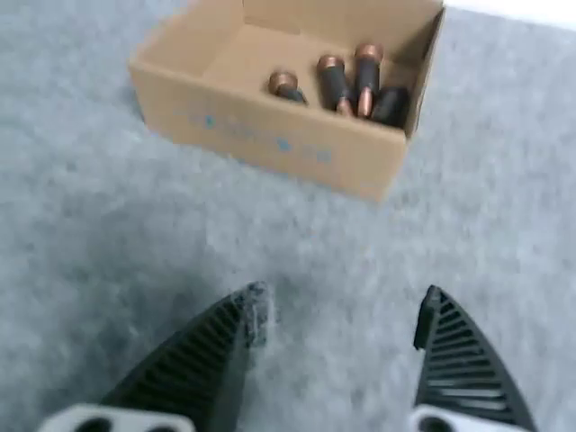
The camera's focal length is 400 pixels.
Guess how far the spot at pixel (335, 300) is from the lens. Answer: Around 19.4 cm.
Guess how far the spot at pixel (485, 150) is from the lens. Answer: Around 26.0 cm.
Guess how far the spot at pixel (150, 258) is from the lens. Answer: Around 19.9 cm.
